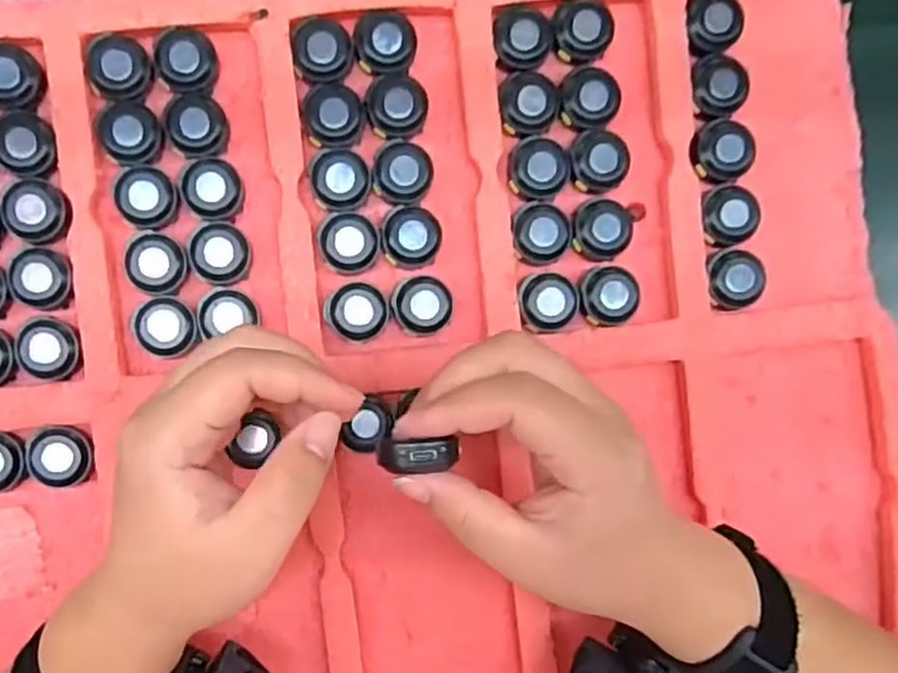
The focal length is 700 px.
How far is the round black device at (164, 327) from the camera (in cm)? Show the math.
Opposite edges: (132, 328), (196, 328)
Real size ~ 3.0 cm
Apparent size = 196 - 132 = 64 px
Distance = focal length * real size / apparent size = 700 * 3.0 / 64 = 32.8 cm
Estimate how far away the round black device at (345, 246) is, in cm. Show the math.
Opposite edges: (318, 242), (380, 242)
Real size ~ 3.0 cm
Apparent size = 380 - 318 = 62 px
Distance = focal length * real size / apparent size = 700 * 3.0 / 62 = 33.9 cm
